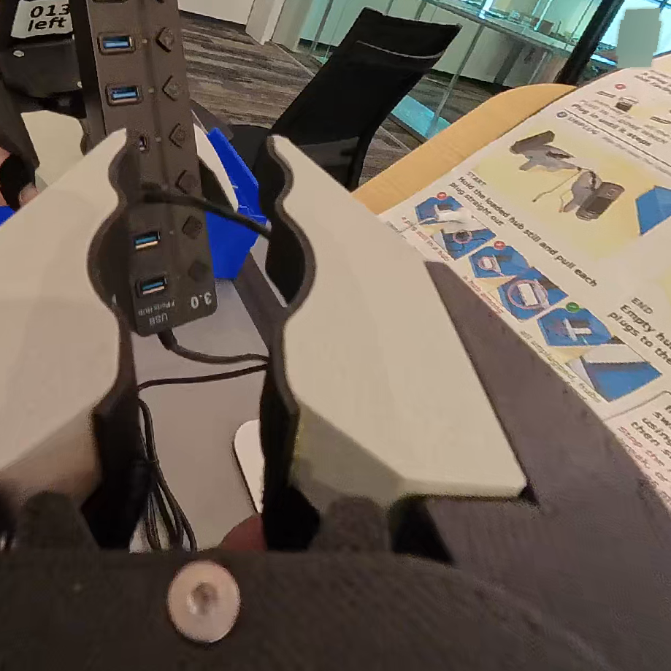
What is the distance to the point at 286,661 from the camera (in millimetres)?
54

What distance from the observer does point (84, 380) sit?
71mm

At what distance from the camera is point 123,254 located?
102 millimetres

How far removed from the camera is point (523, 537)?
0.070m

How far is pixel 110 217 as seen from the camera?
0.094 meters

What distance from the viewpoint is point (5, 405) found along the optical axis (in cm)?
6.7

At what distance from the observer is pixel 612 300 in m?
0.371

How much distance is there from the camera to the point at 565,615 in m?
0.066
